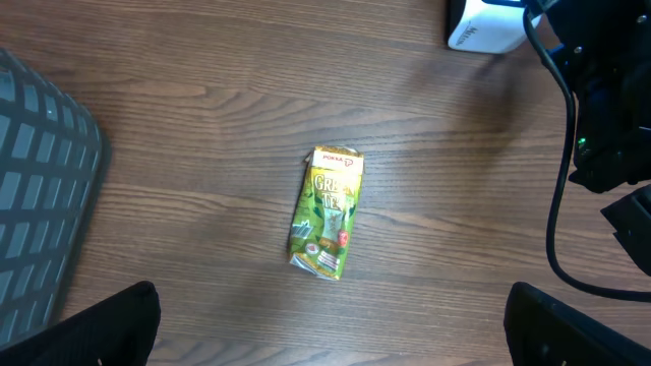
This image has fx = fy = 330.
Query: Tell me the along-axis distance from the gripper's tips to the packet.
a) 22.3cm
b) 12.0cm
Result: a
